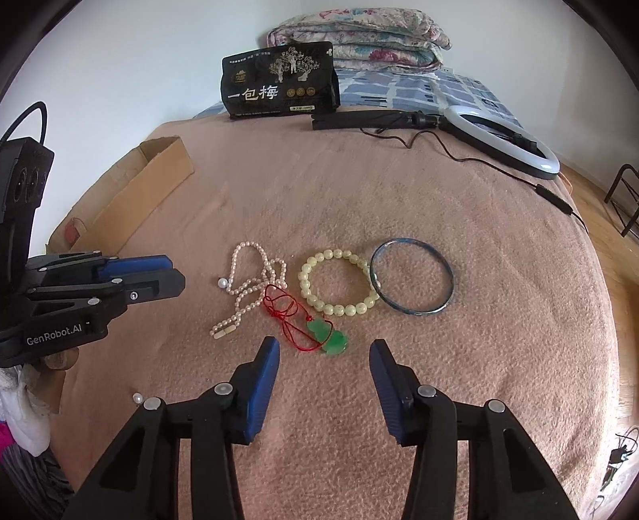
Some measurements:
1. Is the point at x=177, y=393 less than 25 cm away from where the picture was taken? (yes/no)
yes
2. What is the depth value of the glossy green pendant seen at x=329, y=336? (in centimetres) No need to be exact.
16 cm from the camera.
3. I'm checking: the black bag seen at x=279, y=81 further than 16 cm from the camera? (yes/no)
yes
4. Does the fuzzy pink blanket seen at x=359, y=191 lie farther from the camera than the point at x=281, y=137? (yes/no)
no
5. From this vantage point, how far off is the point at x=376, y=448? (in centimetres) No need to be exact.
Depth: 11 cm.
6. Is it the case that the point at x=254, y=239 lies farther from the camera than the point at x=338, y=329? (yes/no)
yes
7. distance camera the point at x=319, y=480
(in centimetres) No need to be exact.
I'd say 10 cm.
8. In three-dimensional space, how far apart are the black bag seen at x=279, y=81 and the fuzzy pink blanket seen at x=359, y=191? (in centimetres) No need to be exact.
Straight line: 32 cm.
